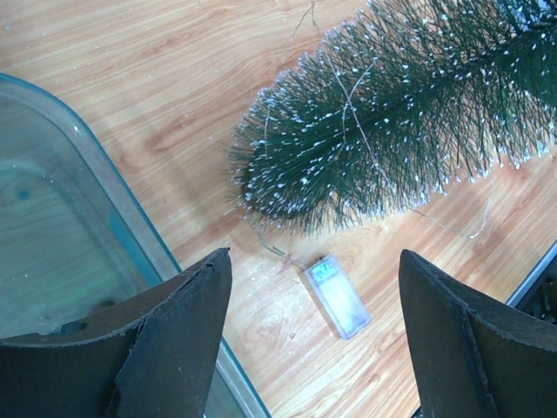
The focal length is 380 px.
> Under 30 inches from the camera, the spot at <162, 84>?
Yes.
> How far into the scene is the spot at <137, 345>, counting from the camera (inches)?
2.9
> camera to the spot at <441, 180> distance pls
(in inches)
7.3
> Estimate how far the spot at <385, 139> lies from the spot at <90, 194> in the physical scene. (in inches)
9.7
> Pick the nearer of the spot at <317, 218> and the spot at <345, 115>.
spot at <345, 115>
> i need the depth for the spot at <385, 139>
(in inches)
7.1
> How far is the spot at <137, 345> to the spot at <162, 84> (inches)?
13.1
